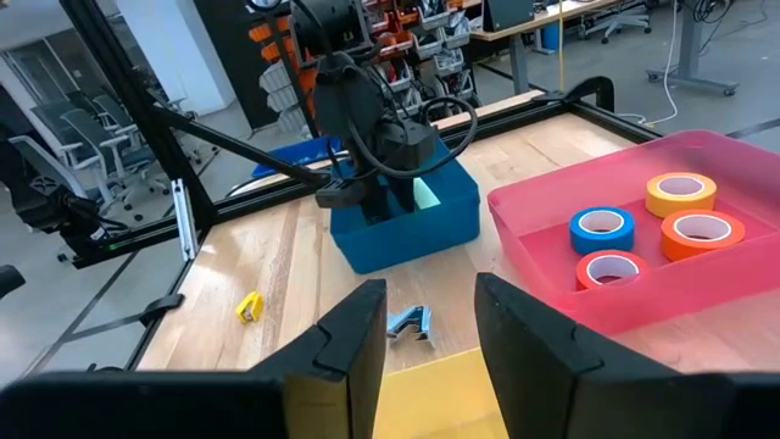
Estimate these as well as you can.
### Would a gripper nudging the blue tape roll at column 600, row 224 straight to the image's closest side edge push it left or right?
right

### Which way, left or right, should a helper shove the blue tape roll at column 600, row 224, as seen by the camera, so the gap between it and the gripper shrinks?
left

